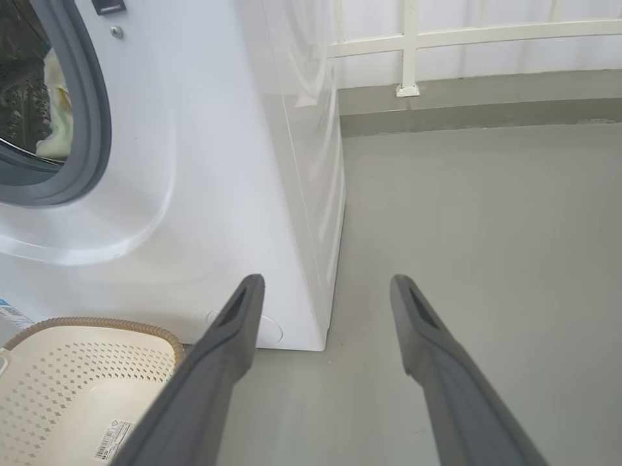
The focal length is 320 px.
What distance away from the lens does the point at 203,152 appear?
0.795 ft

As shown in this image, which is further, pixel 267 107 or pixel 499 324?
pixel 499 324

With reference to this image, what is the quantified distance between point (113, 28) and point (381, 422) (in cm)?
46.2

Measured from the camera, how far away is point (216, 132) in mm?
229

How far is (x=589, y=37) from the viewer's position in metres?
0.873

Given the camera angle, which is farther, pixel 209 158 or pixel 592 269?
pixel 592 269

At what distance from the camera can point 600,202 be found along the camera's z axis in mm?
620

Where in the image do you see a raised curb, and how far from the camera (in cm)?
[518,110], 89.1 cm

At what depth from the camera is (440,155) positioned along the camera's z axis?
2.768 ft

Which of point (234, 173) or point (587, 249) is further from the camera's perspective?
point (587, 249)

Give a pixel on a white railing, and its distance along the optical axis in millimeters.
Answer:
(407, 45), 858 millimeters

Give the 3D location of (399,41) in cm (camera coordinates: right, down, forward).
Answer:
(24.2, -52.8, 85.7)

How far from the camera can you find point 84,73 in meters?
0.230

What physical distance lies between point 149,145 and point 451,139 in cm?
85.4

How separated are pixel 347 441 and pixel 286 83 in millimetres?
394

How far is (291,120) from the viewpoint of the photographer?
27.6 centimetres

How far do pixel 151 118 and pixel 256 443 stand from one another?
38.0 centimetres

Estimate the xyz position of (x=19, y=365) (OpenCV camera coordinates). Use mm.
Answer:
(-386, 176, 411)

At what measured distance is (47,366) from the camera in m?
0.438

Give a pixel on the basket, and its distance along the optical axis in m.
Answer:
[96,369], 0.473 m
